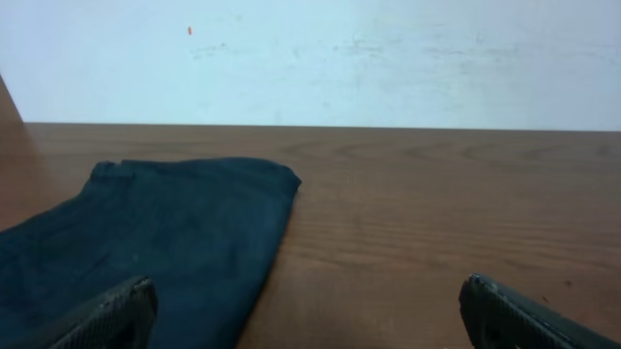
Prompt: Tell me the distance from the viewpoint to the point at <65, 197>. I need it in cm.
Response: 41.1

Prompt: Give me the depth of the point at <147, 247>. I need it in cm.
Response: 29.3

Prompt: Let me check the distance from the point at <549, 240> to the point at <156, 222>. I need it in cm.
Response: 42.0

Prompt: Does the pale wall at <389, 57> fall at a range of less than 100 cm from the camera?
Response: Yep.

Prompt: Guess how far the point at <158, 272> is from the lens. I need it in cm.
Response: 26.8

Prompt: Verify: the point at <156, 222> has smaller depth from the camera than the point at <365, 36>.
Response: Yep.

